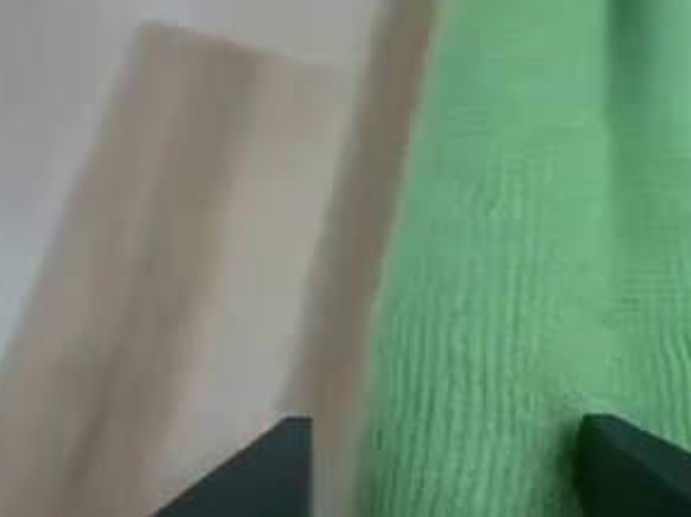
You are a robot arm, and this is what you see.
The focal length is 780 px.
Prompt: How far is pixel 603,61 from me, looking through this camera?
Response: ~140 mm

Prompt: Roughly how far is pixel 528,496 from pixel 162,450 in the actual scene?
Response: ~55 mm

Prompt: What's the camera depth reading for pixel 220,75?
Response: ~148 mm

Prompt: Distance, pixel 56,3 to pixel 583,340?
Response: ~113 mm

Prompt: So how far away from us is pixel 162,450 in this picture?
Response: ~120 mm

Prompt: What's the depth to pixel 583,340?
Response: ~117 mm

